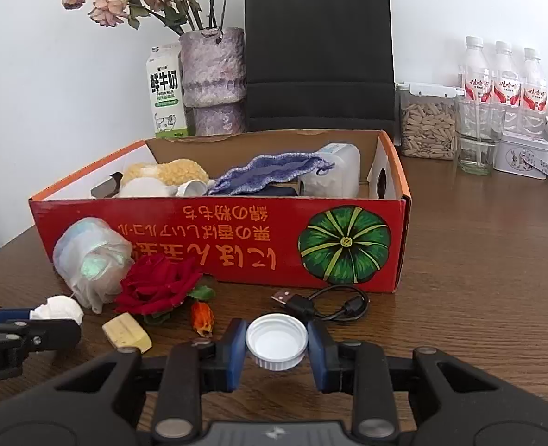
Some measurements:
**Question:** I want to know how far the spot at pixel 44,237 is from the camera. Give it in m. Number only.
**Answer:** 0.283

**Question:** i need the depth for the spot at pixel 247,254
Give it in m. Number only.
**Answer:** 0.236

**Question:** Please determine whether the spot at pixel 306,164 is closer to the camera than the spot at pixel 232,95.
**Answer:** yes

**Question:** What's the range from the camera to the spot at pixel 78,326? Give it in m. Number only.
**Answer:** 0.185

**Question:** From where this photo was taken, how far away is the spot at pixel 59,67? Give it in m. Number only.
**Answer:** 0.801

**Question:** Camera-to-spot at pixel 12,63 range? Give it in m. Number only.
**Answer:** 0.844

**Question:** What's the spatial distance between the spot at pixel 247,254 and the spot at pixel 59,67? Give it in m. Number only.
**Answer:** 0.969

